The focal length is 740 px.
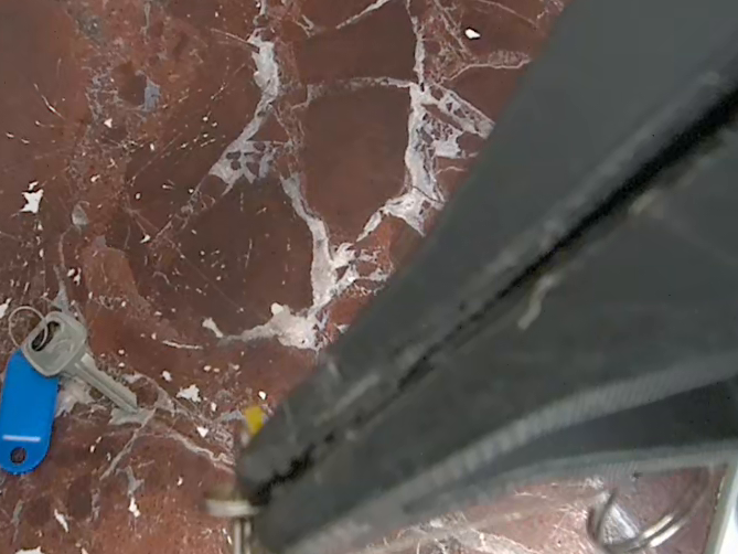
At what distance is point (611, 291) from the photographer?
0.068m

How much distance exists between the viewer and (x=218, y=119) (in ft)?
1.160

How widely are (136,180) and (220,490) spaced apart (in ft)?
0.444

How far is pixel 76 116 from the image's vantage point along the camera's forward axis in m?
0.337

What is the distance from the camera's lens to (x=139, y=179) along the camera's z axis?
13.11 inches

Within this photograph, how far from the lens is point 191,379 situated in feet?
0.998

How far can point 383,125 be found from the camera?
0.372m

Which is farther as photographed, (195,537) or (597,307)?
(195,537)

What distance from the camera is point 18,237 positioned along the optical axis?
12.15 inches

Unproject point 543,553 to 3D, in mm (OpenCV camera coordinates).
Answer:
(64, 98, 311)

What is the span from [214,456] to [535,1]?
29.0 centimetres

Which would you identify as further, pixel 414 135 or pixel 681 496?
pixel 414 135

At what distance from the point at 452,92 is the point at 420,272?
0.327 meters

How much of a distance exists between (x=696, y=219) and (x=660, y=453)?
0.041 meters

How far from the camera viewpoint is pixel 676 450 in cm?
9.9

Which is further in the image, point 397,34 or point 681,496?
point 397,34

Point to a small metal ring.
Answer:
[230,505]

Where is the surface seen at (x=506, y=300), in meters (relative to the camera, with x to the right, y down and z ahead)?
(0.012, 0.002, 0.073)
